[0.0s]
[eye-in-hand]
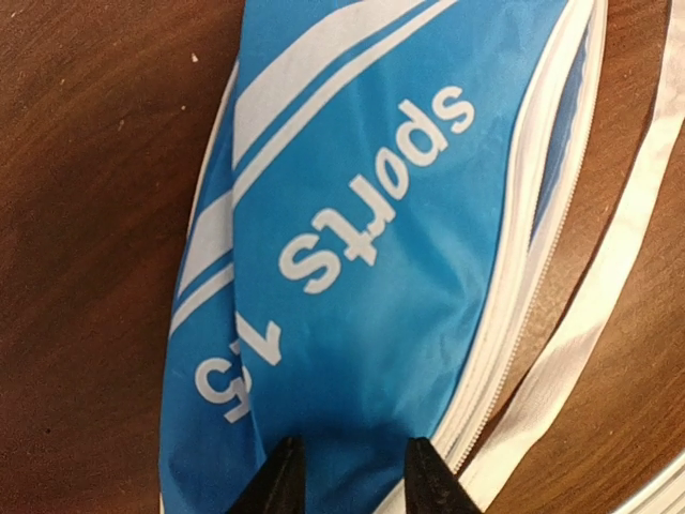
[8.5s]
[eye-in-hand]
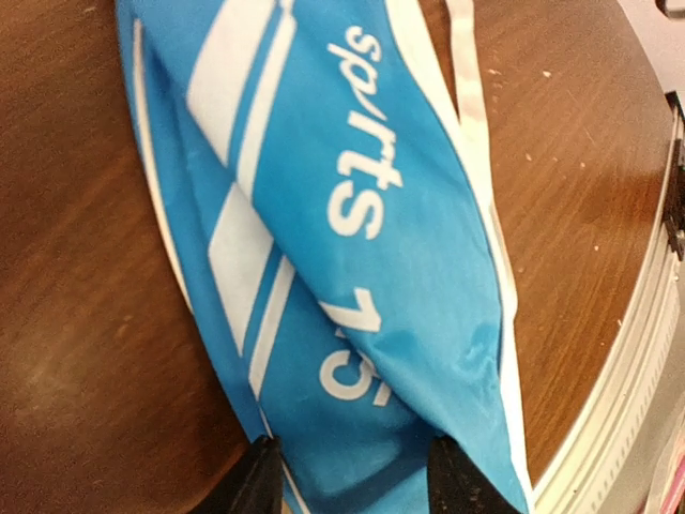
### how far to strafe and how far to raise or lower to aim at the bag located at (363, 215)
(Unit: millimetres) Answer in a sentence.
You point straight at the bag located at (363, 215) after moving 2 millimeters to the right and 58 millimeters up.

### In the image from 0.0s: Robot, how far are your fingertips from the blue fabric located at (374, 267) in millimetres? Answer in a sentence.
The Euclidean distance from the gripper fingertips to the blue fabric located at (374, 267) is 55 millimeters.

